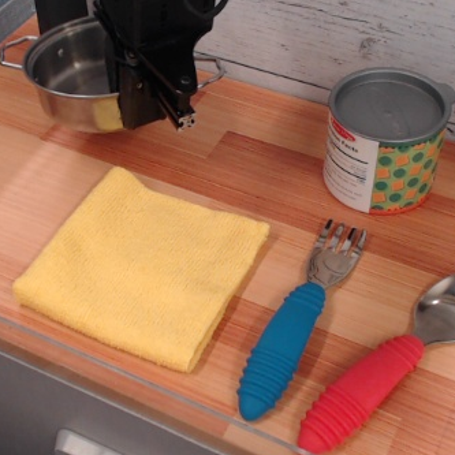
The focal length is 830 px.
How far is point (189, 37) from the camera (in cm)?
43.1
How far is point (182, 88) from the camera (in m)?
0.409
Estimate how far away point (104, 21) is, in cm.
47.0
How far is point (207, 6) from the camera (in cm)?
42.7
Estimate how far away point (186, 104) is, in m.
0.422
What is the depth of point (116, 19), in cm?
43.3
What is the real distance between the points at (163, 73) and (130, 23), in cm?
3.1
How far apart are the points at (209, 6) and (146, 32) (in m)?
0.036
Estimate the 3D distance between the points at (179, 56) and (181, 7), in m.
0.024
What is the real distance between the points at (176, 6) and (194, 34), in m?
0.022
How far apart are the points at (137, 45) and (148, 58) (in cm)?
1.0
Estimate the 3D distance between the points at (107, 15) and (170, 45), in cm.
5.7
